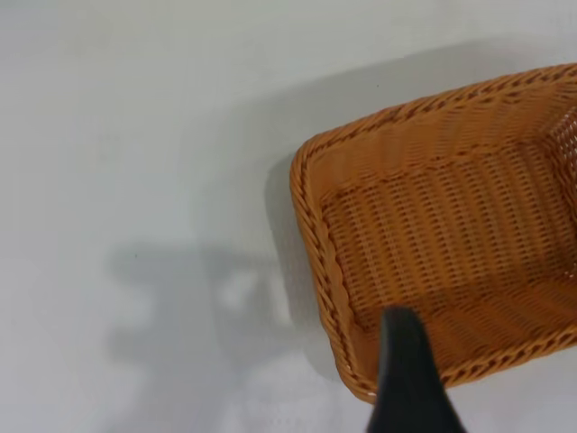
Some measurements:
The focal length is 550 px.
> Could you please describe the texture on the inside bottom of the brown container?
It has a woven, wicker-like texture.
> delta depth point (533, 247) vs the basket at (311, 225) (mm)?
Roughly 94mm
> distance point (261, 53) and the basket at (311, 225)
Report lengths in mm.
Roughly 193mm
> How far would I have to move to get from point (327, 361) to point (259, 132) in a straight line (mm)?
Roughly 211mm
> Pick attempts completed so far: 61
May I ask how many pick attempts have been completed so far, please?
61 pick attempts
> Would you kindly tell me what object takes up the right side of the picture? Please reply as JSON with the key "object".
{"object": "basket"}
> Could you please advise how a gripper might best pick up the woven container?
Grip it gently by the rim
